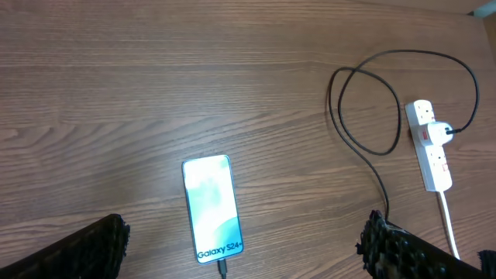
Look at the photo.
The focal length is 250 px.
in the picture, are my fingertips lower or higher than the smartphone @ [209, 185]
Lower.
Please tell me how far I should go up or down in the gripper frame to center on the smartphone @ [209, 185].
Down by 0.170 meters.
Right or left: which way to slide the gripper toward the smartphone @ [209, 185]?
Left.
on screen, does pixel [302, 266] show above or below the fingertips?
Below.
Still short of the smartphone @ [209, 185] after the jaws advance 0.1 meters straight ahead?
Yes.
